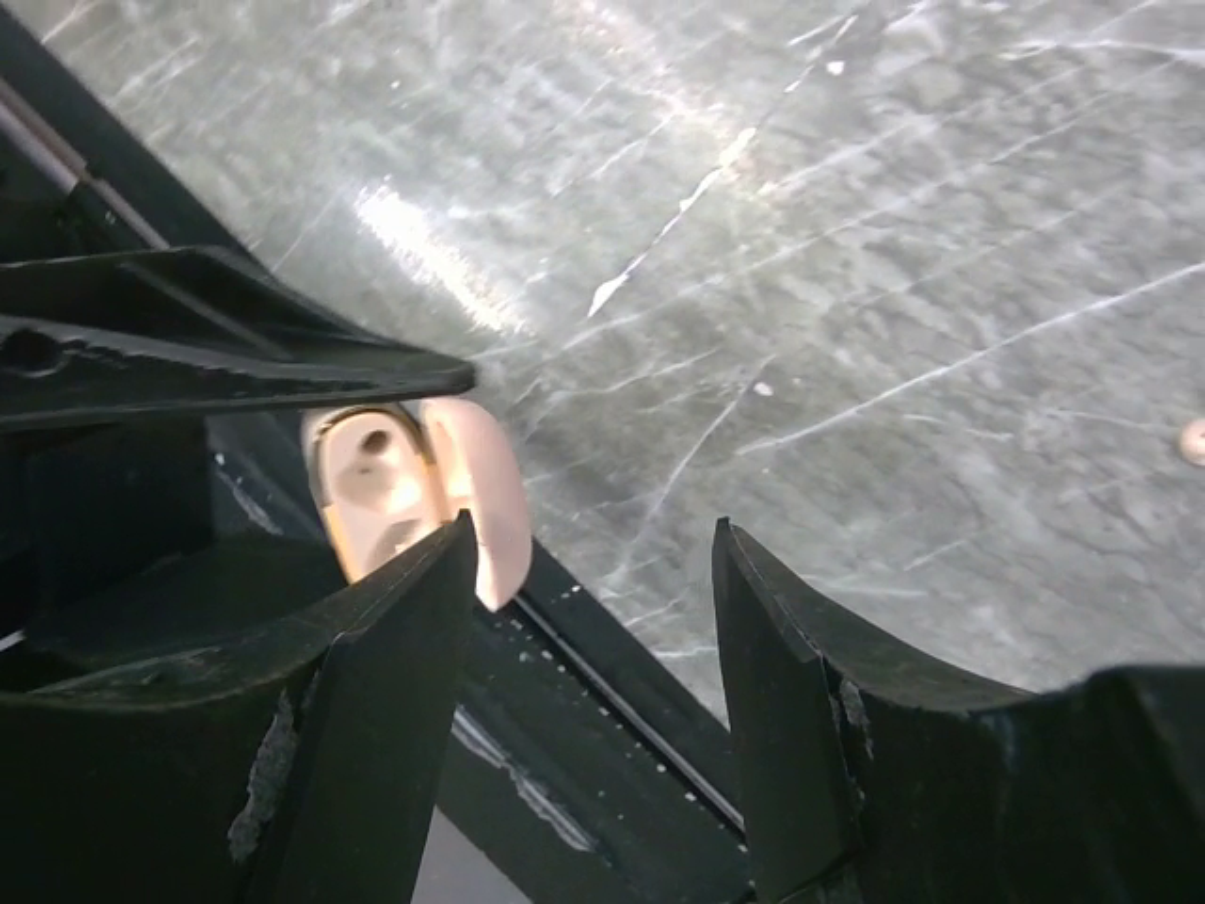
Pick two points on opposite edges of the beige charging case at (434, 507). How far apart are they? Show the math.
Real span ≈ 4.4 cm
Endpoints: (323, 519), (525, 498)
Span in pixels = √((525 - 323)² + (519 - 498)²) = 203 px
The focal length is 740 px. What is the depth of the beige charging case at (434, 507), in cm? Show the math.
Depth = focal length × real span / span in pixels = 740 × 4.4 / 203 = 16.0 cm
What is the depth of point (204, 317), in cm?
15.9
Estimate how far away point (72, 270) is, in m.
0.153
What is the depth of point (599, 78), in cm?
34.1
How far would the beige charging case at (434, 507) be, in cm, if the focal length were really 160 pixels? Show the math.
Depth = focal length × real span / span in pixels = 160 × 4.4 / 203 = 3.5 cm
